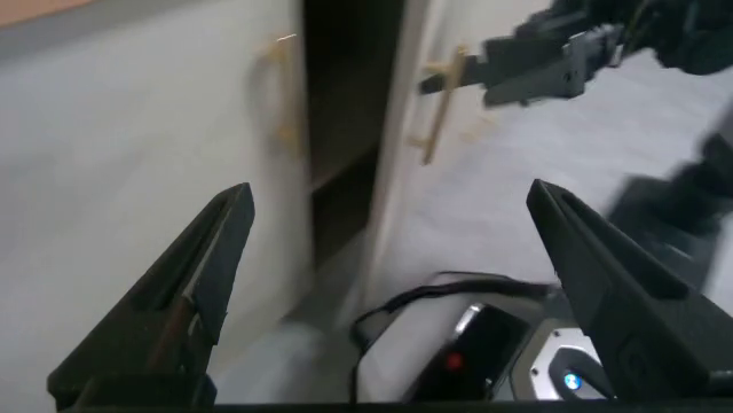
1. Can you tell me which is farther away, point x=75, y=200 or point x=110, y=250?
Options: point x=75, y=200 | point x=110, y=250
point x=110, y=250
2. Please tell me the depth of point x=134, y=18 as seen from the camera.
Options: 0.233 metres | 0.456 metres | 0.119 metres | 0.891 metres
0.233 metres
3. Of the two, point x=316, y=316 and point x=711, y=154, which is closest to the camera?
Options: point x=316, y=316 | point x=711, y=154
point x=711, y=154
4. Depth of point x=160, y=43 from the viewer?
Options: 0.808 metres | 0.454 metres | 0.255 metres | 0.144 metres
0.255 metres
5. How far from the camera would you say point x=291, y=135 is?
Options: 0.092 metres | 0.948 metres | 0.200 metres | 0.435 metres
0.435 metres
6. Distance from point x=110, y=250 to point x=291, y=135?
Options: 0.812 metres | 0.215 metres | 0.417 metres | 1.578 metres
0.215 metres
